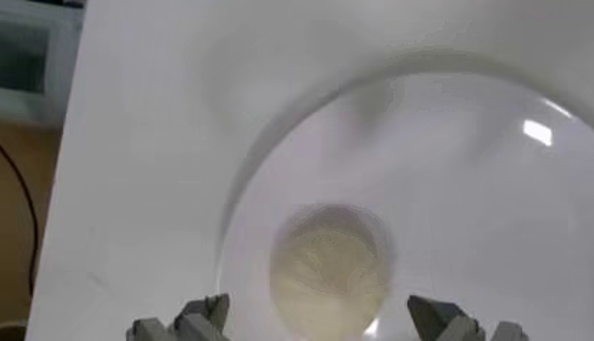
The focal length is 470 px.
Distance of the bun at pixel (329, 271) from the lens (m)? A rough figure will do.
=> 0.30 m
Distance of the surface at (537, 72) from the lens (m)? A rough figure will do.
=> 0.36 m
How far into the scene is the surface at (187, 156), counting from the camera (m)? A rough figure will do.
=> 0.36 m
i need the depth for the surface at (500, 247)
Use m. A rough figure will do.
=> 0.34 m
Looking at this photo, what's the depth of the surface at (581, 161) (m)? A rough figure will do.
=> 0.33 m
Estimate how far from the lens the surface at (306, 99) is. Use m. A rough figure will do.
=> 0.36 m
